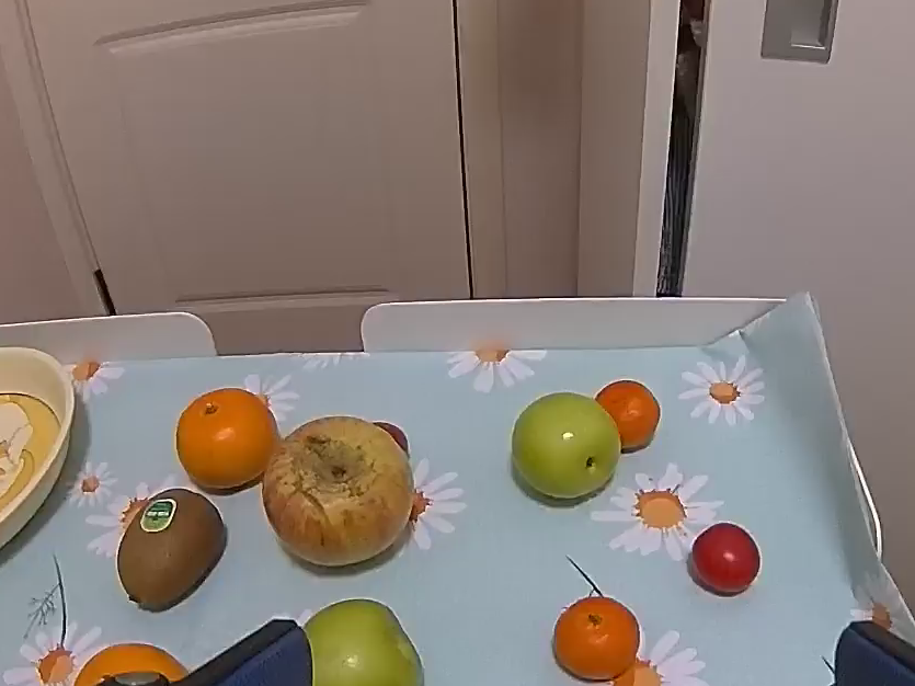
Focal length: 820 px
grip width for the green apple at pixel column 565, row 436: 2 inches
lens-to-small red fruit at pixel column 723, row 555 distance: 15 inches
